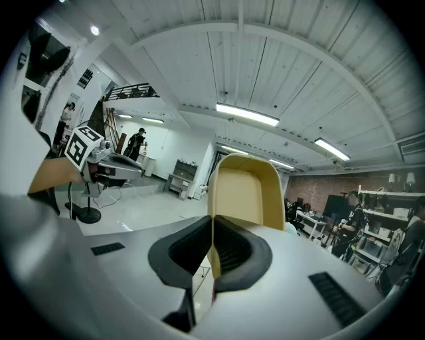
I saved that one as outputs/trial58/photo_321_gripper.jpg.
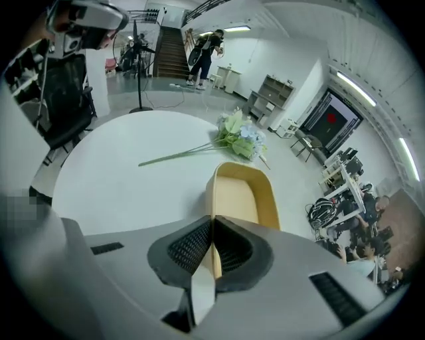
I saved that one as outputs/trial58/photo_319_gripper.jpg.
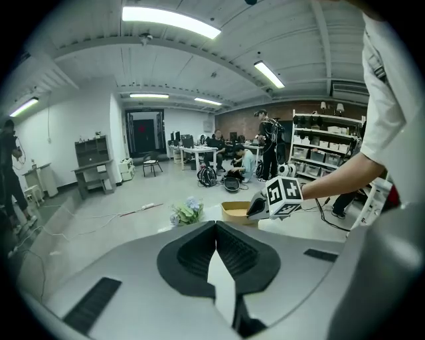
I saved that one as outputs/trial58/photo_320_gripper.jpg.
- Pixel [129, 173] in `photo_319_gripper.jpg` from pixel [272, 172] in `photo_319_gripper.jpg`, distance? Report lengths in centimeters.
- approx. 180 cm
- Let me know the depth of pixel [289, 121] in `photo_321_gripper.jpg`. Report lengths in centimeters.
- approx. 191 cm
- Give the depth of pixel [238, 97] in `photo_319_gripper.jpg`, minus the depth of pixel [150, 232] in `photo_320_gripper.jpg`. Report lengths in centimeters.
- 194 cm
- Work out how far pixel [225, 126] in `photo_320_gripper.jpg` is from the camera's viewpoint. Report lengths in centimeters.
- approx. 539 cm
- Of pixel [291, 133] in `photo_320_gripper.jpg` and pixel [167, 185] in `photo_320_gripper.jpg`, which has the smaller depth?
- pixel [167, 185] in `photo_320_gripper.jpg`
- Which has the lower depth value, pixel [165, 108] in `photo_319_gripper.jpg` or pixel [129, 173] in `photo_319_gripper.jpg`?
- pixel [129, 173] in `photo_319_gripper.jpg`
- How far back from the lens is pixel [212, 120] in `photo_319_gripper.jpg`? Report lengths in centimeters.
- approx. 197 cm
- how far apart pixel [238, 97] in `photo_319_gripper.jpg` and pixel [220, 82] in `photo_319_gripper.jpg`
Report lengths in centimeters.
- approx. 82 cm
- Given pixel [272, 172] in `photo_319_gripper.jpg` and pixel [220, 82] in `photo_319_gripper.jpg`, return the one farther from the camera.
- pixel [220, 82] in `photo_319_gripper.jpg`
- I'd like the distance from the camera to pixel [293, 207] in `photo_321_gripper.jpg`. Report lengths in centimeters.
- approx. 306 cm
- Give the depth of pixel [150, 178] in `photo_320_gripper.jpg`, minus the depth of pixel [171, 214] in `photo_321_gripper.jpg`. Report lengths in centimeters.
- 42 cm
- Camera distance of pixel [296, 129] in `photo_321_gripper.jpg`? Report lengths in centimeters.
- approx. 204 cm
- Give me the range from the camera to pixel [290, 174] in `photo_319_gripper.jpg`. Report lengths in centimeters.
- approx. 167 cm
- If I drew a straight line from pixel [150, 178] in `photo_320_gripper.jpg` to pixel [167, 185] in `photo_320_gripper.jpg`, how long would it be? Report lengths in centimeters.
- approx. 82 cm
